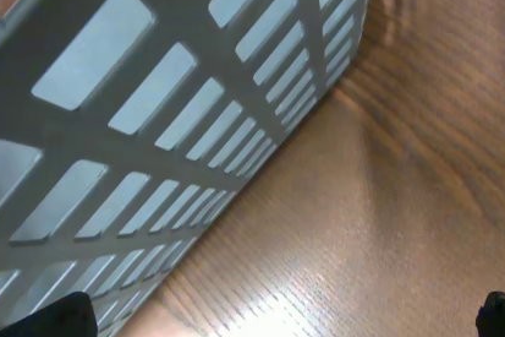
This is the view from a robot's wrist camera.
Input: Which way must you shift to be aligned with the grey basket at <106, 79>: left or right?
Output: left
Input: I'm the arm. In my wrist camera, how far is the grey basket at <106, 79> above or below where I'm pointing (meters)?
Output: up 0.05
